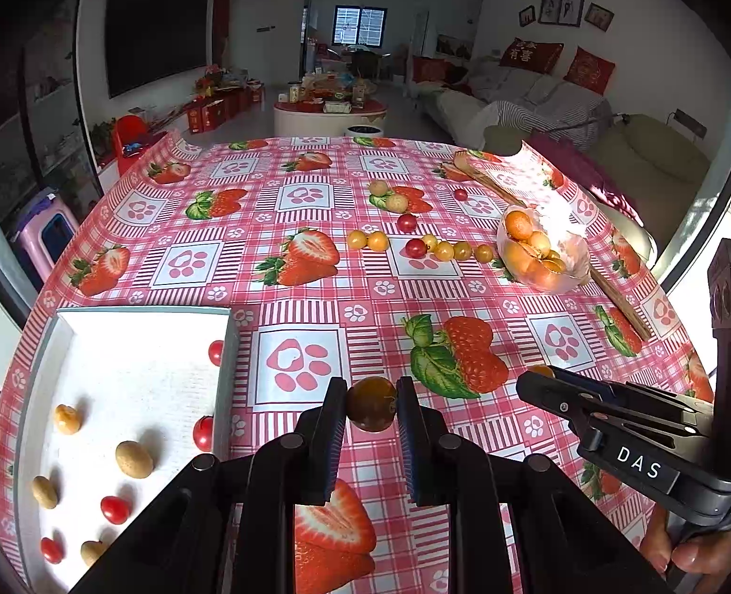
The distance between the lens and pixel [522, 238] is 0.30 m.
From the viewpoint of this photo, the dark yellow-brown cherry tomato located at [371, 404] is 0.11 m away.
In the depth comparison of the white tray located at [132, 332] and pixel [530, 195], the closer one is the white tray located at [132, 332].
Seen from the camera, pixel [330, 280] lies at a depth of 0.27 m.
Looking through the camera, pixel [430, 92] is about 2.40 m away.
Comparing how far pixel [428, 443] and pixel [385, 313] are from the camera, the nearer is pixel [428, 443].
